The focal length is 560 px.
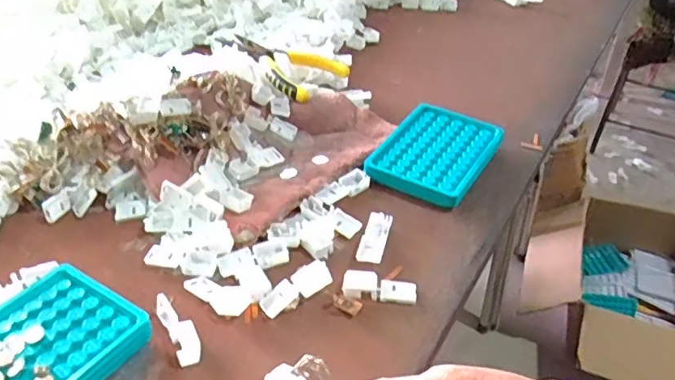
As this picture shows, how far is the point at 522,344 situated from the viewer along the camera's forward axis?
4.124 ft

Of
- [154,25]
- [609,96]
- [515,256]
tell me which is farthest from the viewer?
[609,96]

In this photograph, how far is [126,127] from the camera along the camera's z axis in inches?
20.07

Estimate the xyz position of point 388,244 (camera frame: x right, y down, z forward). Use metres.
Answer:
(0.043, 0.046, 0.469)

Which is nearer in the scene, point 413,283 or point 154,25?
point 413,283

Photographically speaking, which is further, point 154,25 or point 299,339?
point 154,25

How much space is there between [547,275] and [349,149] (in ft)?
3.092

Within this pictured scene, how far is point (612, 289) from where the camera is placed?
131.0 cm

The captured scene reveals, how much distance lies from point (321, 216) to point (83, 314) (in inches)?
8.04

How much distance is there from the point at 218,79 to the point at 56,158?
175 millimetres

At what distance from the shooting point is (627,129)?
6.055 feet

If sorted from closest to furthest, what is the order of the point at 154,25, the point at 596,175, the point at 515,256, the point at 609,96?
the point at 154,25 < the point at 515,256 < the point at 596,175 < the point at 609,96

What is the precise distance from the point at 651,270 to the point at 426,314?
3.882ft

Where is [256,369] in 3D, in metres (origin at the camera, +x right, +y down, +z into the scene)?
(-0.053, 0.120, 0.372)

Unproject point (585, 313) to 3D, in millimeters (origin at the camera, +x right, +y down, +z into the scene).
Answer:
(512, 255, 1156)

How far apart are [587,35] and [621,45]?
1060 mm

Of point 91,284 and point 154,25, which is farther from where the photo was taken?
point 154,25

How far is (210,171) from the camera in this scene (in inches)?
19.71

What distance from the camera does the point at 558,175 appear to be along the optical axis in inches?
54.29

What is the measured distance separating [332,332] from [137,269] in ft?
0.564

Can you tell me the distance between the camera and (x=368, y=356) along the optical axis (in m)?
0.384

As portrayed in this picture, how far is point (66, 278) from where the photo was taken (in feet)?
1.337

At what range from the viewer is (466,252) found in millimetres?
477
